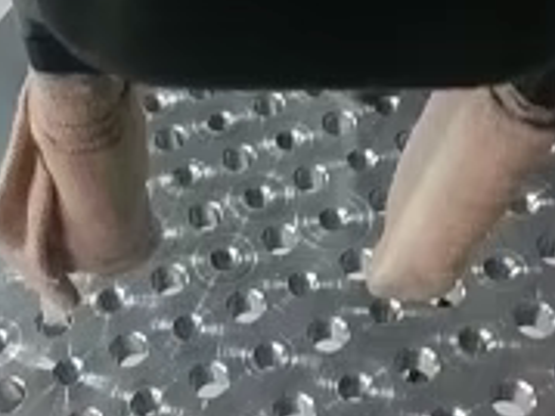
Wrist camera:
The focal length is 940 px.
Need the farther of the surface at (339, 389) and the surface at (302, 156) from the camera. surface at (302, 156)
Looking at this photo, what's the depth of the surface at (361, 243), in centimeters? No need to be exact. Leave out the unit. 23
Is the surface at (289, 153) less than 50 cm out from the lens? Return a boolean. True
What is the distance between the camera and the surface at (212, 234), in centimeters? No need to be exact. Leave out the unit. 23
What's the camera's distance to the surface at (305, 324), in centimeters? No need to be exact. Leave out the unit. 21
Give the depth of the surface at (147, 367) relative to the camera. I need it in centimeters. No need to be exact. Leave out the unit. 21
